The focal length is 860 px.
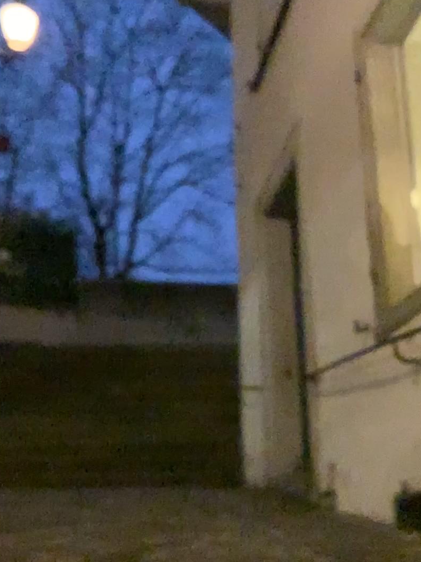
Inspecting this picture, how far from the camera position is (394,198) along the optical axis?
172 inches

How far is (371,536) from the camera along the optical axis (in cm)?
328

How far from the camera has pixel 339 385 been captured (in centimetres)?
460

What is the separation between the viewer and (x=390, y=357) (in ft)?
12.6

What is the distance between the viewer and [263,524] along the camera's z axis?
12.1 ft

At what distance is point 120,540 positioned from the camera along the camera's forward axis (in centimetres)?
314

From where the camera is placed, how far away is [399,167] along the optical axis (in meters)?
4.40
